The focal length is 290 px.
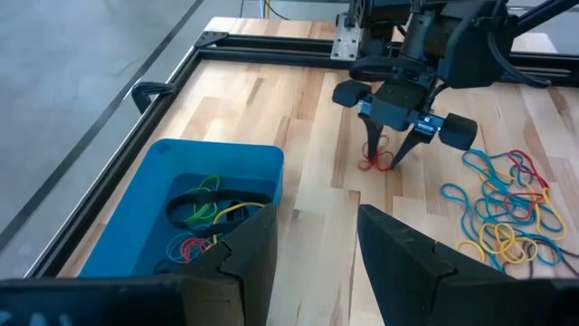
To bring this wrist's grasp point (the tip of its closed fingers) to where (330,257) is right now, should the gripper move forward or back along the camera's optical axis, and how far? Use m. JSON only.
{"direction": "forward", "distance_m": 0.248}

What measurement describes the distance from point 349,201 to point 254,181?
0.139m

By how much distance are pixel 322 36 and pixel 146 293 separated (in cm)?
69.3

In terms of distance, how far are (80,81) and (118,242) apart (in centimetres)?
230.2

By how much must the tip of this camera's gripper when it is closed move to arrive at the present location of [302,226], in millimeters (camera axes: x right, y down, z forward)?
(4, 61, 276)

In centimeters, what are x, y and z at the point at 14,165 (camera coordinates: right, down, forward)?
(-158.3, -0.3, 165.0)

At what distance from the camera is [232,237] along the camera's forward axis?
76 millimetres

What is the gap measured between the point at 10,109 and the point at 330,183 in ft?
8.213

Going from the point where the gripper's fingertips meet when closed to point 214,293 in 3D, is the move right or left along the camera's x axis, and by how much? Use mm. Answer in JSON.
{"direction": "left", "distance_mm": 22}

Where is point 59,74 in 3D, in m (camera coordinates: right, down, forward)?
(-1.735, -0.679, 2.158)

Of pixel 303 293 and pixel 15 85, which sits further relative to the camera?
pixel 15 85

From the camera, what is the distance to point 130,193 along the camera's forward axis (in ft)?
1.176

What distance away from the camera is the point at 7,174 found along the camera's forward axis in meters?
1.611

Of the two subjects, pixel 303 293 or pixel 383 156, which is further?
pixel 383 156

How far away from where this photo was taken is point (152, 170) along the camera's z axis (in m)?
0.397

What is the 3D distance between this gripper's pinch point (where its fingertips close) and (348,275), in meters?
0.265

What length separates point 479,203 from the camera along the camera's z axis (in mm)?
390

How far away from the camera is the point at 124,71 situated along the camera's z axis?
2.135 meters

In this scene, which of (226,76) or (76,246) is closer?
(76,246)

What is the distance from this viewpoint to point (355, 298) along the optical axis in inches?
12.92

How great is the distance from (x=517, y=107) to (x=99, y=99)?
7.428ft

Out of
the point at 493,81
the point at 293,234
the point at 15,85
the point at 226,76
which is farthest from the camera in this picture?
the point at 15,85

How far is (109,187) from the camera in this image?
433 millimetres

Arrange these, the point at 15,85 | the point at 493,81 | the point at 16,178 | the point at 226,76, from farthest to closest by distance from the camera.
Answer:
the point at 15,85, the point at 16,178, the point at 226,76, the point at 493,81

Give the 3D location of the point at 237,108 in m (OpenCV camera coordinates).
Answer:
(-0.099, -0.105, 0.532)

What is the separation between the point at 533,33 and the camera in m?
0.617

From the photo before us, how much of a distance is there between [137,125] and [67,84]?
214.2 centimetres
